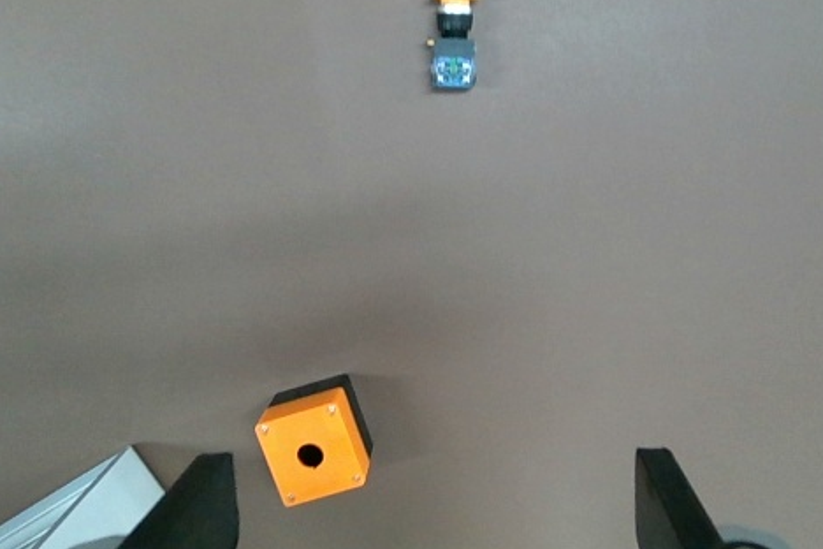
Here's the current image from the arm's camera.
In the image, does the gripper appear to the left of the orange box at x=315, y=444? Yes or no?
no
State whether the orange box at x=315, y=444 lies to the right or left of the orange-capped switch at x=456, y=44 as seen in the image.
left
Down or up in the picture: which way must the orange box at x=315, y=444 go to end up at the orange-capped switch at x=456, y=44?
up
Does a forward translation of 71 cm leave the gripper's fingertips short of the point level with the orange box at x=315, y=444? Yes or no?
no
